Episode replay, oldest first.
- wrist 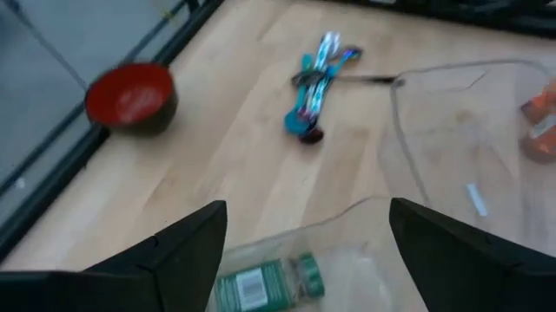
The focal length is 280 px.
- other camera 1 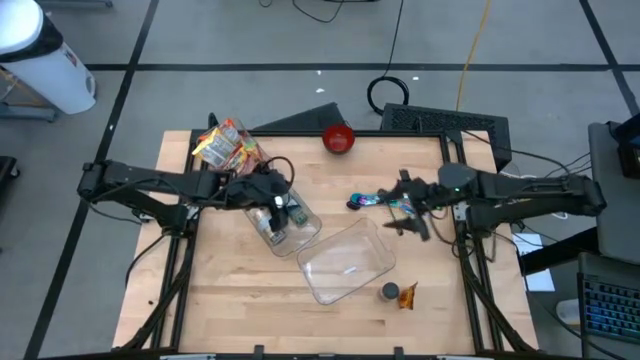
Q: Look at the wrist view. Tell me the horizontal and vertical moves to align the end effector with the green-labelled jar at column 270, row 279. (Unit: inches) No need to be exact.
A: left: 1 inch, down: 5 inches
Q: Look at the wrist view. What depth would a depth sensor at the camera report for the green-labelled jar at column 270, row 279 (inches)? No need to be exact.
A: approx. 10 inches
